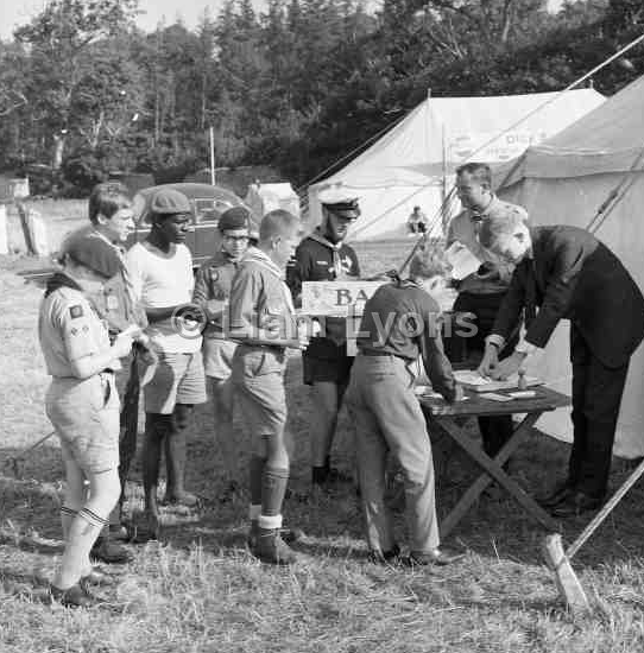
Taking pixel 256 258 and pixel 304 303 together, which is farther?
pixel 304 303

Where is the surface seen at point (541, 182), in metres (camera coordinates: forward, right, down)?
(5.78, 1.44, -0.95)

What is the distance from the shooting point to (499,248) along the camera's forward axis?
13.5ft

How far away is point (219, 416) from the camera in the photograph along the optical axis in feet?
16.6

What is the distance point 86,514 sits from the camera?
345cm

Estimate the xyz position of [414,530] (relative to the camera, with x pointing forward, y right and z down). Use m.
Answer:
(3.86, 0.40, 0.89)

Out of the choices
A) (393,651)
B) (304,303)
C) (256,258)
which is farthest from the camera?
(304,303)

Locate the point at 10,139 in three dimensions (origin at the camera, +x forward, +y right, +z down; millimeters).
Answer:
(63928, -22607, -13566)

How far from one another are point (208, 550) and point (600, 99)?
1733cm

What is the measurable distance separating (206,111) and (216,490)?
2730 inches

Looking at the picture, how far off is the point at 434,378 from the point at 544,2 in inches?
2288

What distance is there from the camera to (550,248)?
14.1 ft

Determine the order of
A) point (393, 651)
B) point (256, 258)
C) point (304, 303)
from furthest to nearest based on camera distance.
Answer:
point (304, 303)
point (256, 258)
point (393, 651)

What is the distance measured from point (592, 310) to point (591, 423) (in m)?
0.58

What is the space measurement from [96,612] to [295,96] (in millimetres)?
56188

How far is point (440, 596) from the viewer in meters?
3.58

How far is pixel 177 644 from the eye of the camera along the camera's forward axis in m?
3.27

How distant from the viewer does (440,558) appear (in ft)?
12.7

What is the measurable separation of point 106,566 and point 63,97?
59.1m

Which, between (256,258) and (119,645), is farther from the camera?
(256,258)

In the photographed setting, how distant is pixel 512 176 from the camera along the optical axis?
596 cm

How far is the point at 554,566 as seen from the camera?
133 inches

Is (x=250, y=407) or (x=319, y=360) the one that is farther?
(x=319, y=360)
